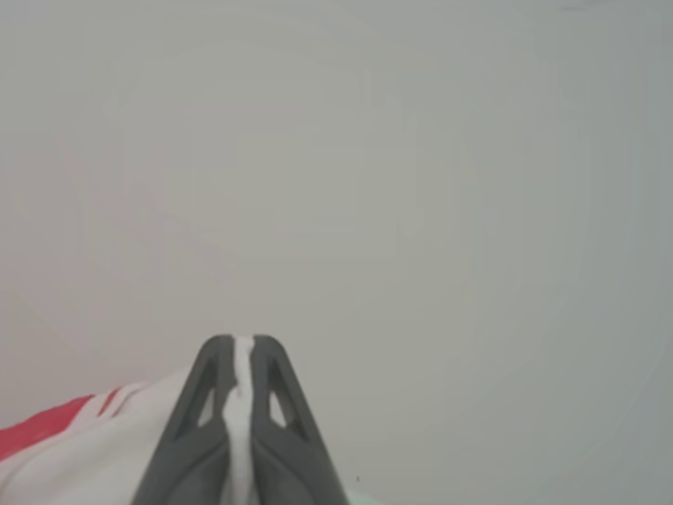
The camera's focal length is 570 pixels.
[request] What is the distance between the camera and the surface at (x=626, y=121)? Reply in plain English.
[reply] 0.366 m, roughly.
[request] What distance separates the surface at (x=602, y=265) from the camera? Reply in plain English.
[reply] The surface at (x=602, y=265) sits about 0.369 m away.
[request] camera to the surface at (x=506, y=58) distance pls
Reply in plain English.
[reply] I'd say 0.360 m.
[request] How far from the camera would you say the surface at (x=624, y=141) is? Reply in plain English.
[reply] 0.366 m from the camera.
